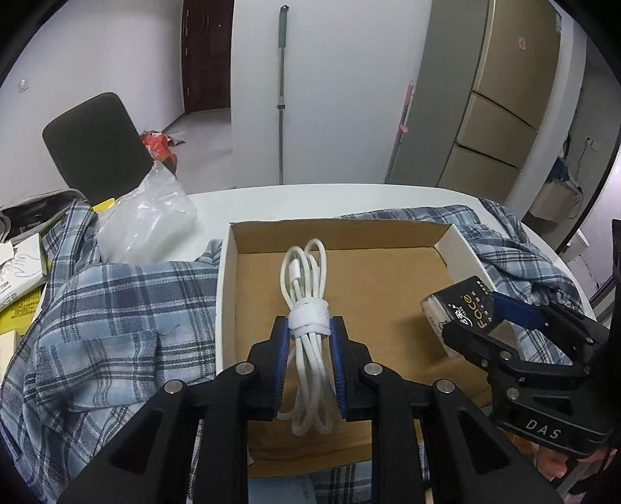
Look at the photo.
> Check whether point <337, 375> lies at a greater depth than point <470, 396>.
No.
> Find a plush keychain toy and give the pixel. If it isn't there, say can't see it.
can't see it
> Does this frame include the white table?
Yes.
> Locate the blue plaid shirt and estimate the distance from the camera (inches). If it isn't there, say can't see it.
<109, 310>, 5 inches
> From this vantage point, how far off is point <216, 255>? Round it.
The camera is 8 inches from point <216, 255>.
